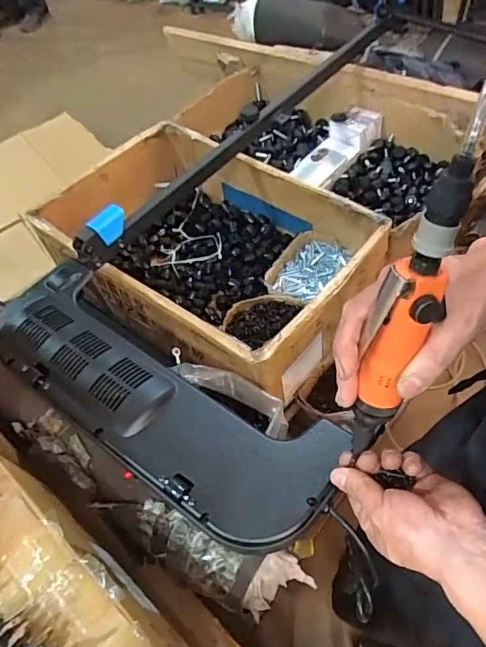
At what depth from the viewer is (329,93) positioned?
111.5 centimetres

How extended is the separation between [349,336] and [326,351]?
463mm

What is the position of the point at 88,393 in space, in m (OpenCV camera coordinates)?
(-0.175, 0.085, 0.568)

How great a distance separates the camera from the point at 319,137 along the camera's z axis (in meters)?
1.168

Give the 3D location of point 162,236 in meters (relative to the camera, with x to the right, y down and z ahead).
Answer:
(-0.161, -0.171, 1.049)

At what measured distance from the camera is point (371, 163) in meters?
1.053

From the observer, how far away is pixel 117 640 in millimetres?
387

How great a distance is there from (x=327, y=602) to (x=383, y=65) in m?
1.239

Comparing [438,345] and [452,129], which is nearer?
[438,345]

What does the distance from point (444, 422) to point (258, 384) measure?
10.02 inches

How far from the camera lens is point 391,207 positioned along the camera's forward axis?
100.1 cm

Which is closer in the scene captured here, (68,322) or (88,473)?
(88,473)

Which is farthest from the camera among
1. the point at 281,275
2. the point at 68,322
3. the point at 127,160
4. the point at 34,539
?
the point at 127,160

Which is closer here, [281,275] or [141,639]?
[141,639]

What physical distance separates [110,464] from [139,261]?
1.693ft

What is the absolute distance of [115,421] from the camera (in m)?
0.545

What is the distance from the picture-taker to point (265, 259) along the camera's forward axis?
94.7cm

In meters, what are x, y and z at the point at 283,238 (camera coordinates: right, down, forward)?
(0.084, -0.159, 0.969)

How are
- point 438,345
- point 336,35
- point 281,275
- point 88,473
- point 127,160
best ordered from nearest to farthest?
point 438,345
point 88,473
point 281,275
point 127,160
point 336,35

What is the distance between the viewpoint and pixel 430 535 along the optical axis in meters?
0.356

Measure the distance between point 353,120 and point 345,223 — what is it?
34.4cm

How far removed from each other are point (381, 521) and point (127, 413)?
302 millimetres

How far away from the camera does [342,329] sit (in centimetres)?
34.8
